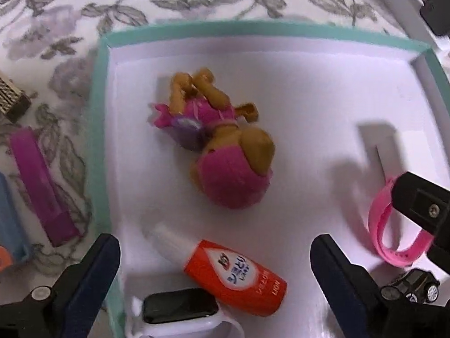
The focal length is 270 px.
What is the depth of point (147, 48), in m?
0.168
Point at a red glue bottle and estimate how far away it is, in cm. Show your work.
Position in the image: (225, 273)
Edges: (200, 286), (223, 246)
Apparent size = √((223 − 200)² + (286 − 246)²) = 46 px
Actual size ≈ 2.3 cm
Depth = focal length × actual size / apparent size = 270 × 2.3 / 46 = 13.5 cm
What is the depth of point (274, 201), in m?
0.162
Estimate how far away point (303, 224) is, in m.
0.160
